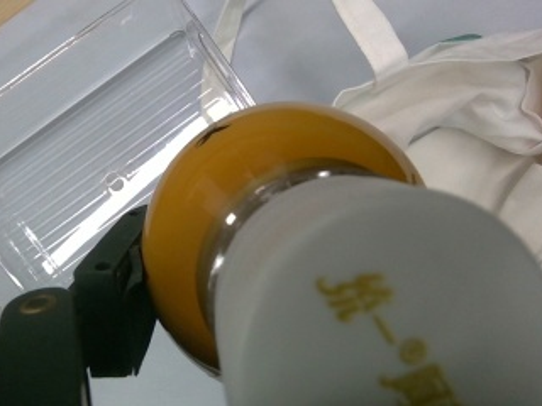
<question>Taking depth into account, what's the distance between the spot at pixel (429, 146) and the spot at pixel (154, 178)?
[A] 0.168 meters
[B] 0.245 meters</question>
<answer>[B] 0.245 meters</answer>
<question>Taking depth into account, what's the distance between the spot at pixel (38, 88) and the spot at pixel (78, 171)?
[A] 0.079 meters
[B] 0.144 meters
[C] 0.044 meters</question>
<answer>[A] 0.079 meters</answer>
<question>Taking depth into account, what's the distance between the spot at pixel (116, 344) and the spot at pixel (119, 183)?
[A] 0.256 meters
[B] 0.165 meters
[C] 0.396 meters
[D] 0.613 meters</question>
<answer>[A] 0.256 meters</answer>
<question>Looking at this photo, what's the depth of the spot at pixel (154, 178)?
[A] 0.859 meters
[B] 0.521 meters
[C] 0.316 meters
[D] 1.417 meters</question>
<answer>[C] 0.316 meters</answer>
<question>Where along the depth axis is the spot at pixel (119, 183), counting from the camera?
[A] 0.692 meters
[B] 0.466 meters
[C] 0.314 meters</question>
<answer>[C] 0.314 meters</answer>
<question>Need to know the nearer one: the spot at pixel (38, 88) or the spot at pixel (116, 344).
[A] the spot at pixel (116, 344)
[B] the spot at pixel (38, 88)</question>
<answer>[A] the spot at pixel (116, 344)</answer>
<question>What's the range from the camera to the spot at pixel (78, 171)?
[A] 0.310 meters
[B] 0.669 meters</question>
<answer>[A] 0.310 meters</answer>
